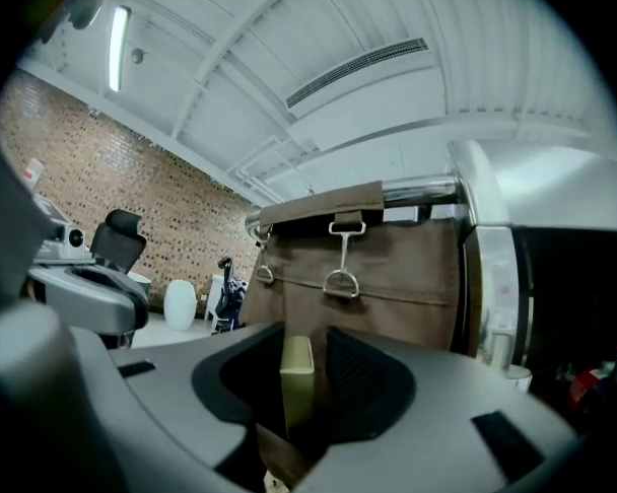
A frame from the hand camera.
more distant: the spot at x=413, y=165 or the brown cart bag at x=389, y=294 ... the spot at x=413, y=165
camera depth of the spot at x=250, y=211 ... 3.05 m
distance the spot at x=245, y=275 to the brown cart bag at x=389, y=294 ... 3.17 m
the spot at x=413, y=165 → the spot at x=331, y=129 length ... 1.39 m
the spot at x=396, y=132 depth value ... 1.32 m
